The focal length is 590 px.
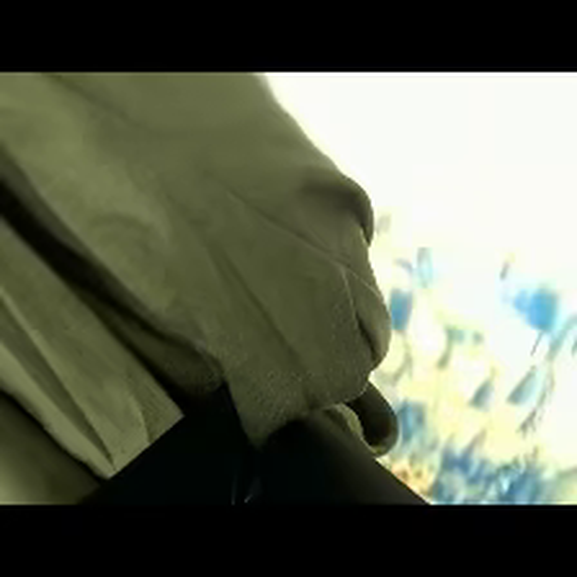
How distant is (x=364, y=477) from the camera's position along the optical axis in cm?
15.0
